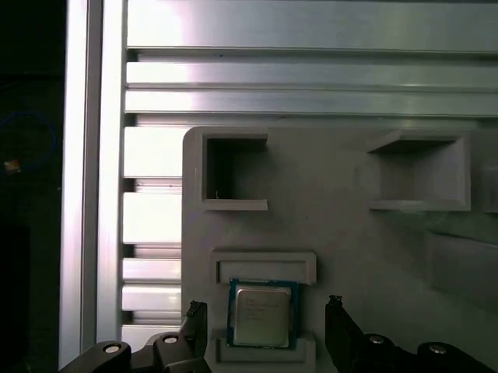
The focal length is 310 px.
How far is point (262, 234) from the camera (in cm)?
17.8
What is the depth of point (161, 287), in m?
0.19
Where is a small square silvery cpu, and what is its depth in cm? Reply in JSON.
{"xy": [261, 306], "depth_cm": 16.3}
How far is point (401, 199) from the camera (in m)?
0.18
